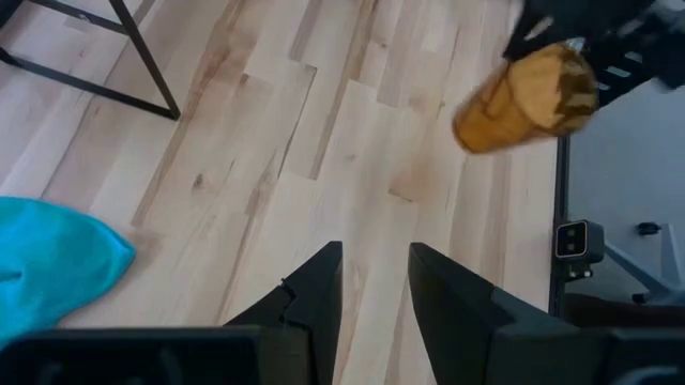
Between the spot at (556, 153) and the spot at (128, 279), the object deeper in the scene is the spot at (556, 153).
Between the spot at (225, 77) and the spot at (392, 364), the object deeper in the scene is the spot at (225, 77).
In this image, the depth of the spot at (196, 163) is roughly 40 centimetres.
The distance from the camera to the spot at (26, 99) is 39 centimetres.
The spot at (448, 204) sits 45 centimetres from the camera.
